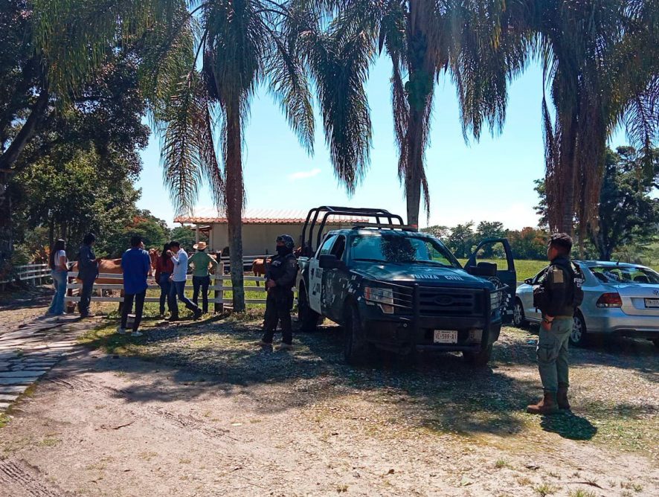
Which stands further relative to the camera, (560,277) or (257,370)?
(257,370)

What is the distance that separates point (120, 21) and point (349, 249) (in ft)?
21.6

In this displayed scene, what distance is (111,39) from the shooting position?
11.4 meters

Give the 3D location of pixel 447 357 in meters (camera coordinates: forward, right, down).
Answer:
(8.96, 1.80, 1.67)

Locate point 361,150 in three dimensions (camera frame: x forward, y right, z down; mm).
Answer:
(12414, 686, -2075)

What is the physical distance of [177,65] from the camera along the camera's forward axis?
1256cm

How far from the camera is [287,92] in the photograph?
1276cm

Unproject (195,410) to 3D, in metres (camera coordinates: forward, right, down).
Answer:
(6.08, -1.39, 1.68)

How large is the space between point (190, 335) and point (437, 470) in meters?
7.17

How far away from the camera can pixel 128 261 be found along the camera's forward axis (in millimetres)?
10281

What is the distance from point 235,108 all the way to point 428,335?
23.8 feet

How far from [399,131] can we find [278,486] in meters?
12.0

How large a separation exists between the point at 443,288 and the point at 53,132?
756 inches

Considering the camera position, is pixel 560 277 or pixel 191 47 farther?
pixel 191 47

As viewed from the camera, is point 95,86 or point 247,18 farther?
point 95,86

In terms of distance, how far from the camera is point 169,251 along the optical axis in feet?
42.2

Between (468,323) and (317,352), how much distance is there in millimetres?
2668

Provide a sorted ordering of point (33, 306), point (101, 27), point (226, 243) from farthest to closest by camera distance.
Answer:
point (226, 243) → point (33, 306) → point (101, 27)

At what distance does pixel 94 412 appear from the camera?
19.7ft

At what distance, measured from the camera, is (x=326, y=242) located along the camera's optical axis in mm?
10734

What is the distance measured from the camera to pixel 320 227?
12367mm

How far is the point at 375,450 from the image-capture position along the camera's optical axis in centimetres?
490

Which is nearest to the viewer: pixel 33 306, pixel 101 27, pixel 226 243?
pixel 101 27
